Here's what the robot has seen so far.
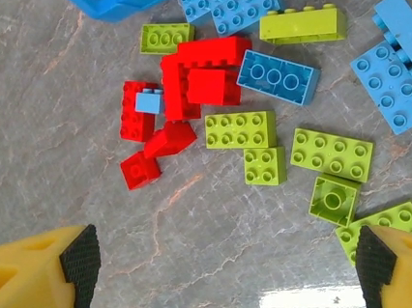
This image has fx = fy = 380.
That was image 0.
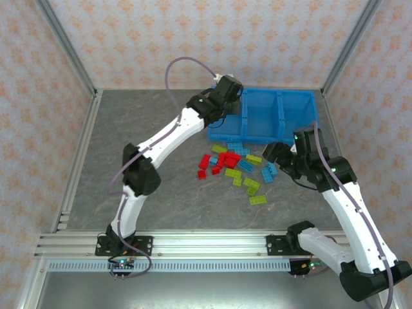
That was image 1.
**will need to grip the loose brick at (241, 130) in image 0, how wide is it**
3.2 cm

